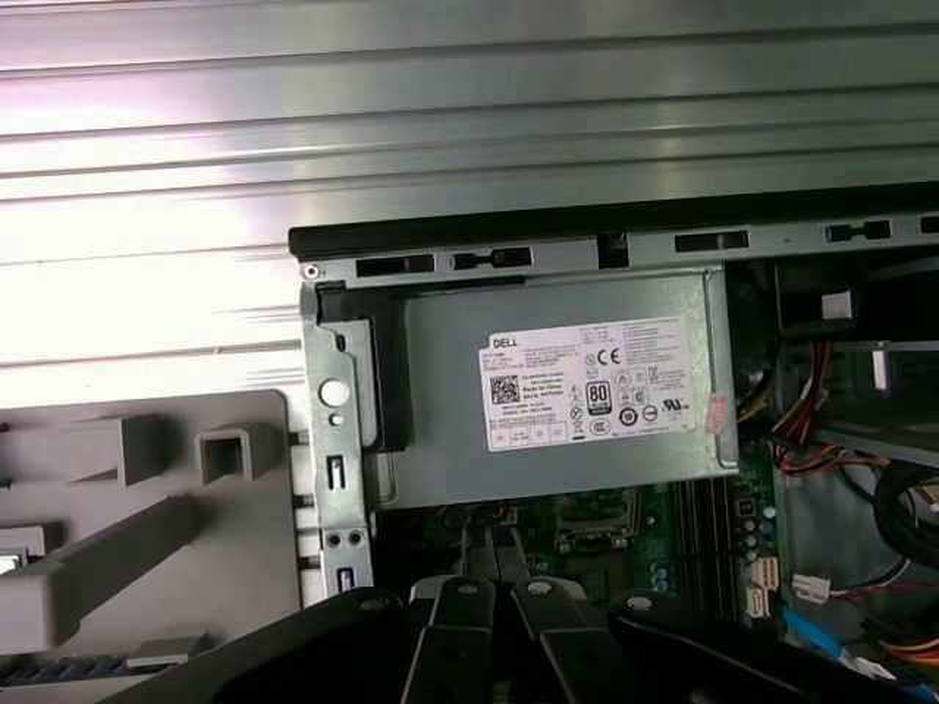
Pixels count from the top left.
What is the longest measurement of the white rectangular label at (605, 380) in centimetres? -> 7.7 cm.
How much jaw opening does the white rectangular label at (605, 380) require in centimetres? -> 4.3 cm.
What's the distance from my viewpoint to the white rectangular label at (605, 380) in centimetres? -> 21.4 cm.
